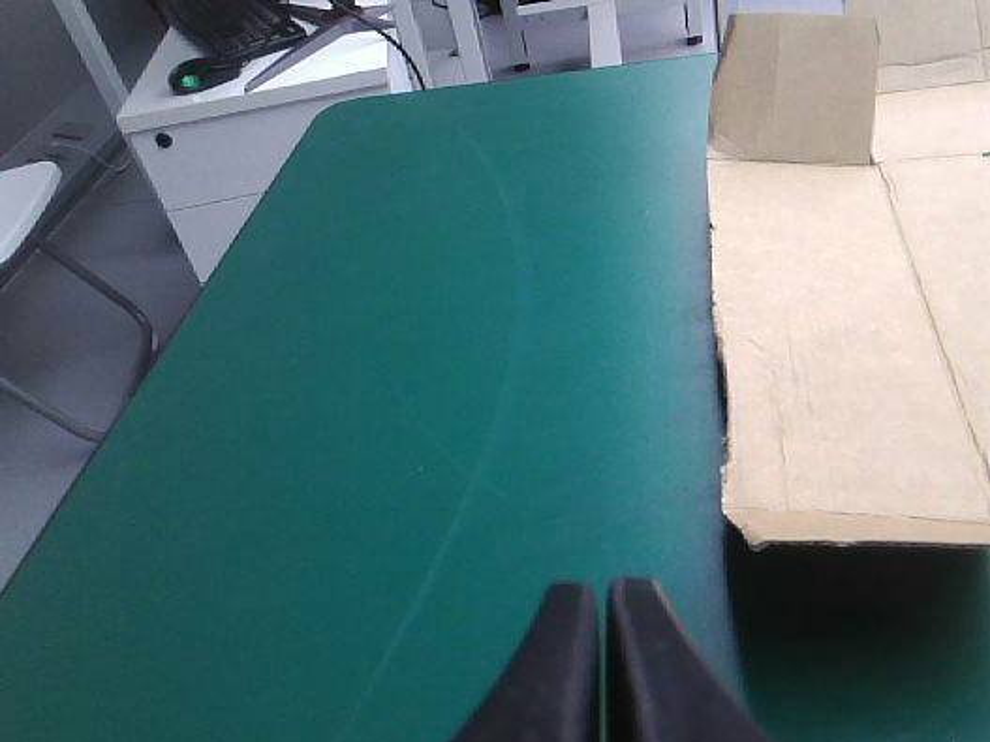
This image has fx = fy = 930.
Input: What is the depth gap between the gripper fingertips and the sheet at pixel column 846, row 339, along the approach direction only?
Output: Approximately 31.5 cm
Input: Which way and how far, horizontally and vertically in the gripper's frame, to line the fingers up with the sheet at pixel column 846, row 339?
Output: 11.9 cm right, then 5.3 cm down
